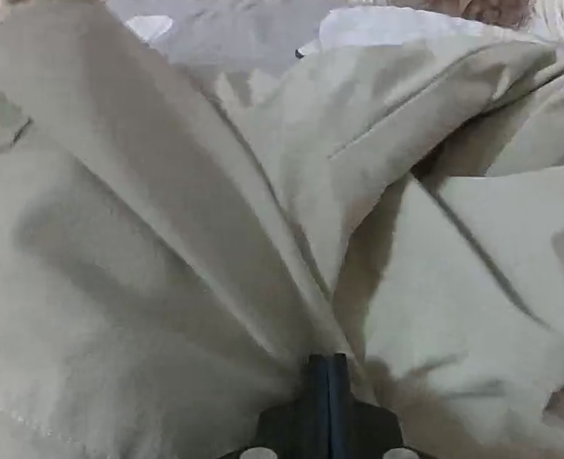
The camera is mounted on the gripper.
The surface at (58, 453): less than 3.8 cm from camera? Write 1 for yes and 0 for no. 0
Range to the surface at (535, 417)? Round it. 10 cm
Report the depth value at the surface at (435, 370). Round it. 11 cm
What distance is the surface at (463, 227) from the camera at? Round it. 12 cm
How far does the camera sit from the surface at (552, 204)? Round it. 11 cm
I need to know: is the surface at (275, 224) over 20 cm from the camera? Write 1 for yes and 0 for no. 0
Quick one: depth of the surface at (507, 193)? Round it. 12 cm
